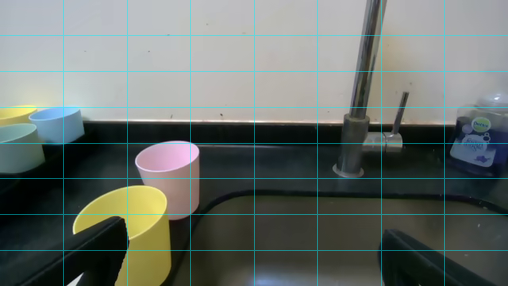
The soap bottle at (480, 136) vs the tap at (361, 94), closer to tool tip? tap
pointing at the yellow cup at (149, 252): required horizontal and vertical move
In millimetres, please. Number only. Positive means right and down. (-88, 105)
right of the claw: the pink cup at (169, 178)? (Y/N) N.
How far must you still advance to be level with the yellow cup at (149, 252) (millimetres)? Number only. 77
